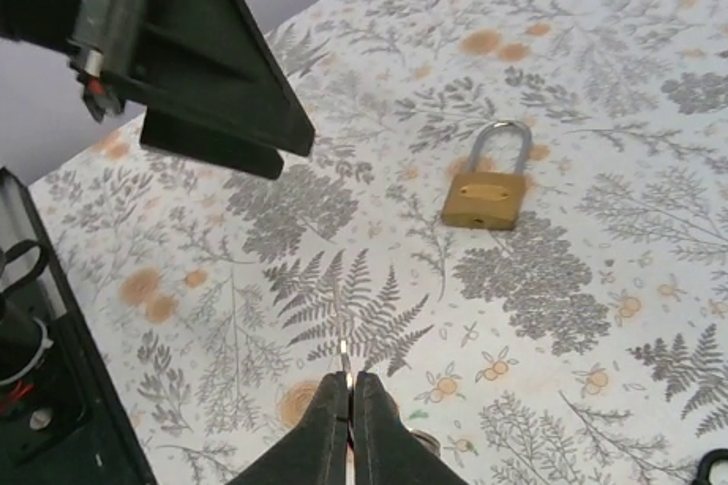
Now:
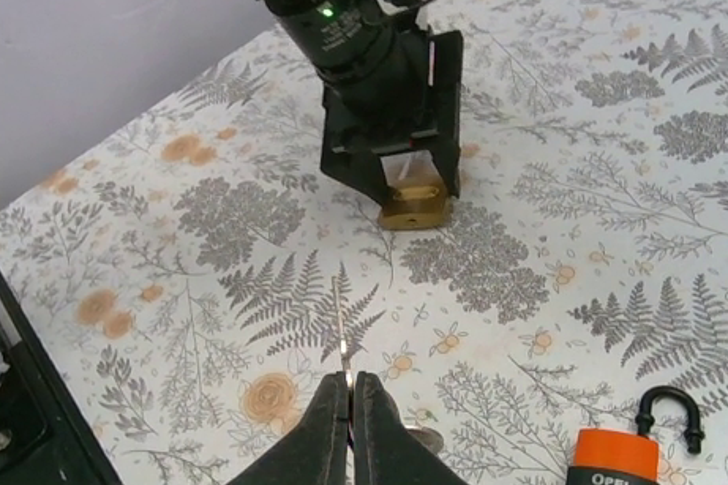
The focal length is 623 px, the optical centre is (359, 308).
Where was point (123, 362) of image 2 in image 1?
[164, 350]
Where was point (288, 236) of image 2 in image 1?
[338, 230]
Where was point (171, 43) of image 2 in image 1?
hidden
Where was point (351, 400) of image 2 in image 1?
on the gripper
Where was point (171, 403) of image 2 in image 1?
[208, 400]
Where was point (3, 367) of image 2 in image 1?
[47, 343]
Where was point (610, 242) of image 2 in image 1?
[683, 275]
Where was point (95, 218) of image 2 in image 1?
[144, 190]
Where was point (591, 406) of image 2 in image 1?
[644, 460]
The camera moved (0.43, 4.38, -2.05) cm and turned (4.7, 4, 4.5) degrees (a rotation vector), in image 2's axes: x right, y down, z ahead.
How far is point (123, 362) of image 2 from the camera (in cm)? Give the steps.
Same point in image 1: (164, 350)
Lens distortion: small
Without the rotation = (164, 350) rotated by (-4.7, -4, -4.5) degrees = (119, 421)
Shift in y = 421 - 362 = 59 px
Pixels from centre = 421 - 308 = 113 px
Depth = (focal length × move down - pixels from centre × move ahead) / shift = (623 × 4.38 - 113 × (-2.05)) / 59 = (2728.74 - (-231.65)) / 59 = 2960.39 / 59 = 50.2 cm
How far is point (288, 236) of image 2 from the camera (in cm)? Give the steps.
Same point in image 1: (338, 230)
Lens distortion: small
Without the rotation = (338, 230) rotated by (-4.7, -4, -4.5) degrees = (291, 285)
Shift in y = 285 - 236 = 49 px
Pixels from centre = 285 - 308 = -23 px
Depth = (focal length × move down - pixels from centre × move ahead) / shift = (623 × 4.38 - (-23) × (-2.05)) / 49 = (2728.74 - 47.15) / 49 = 2681.59 / 49 = 54.7 cm
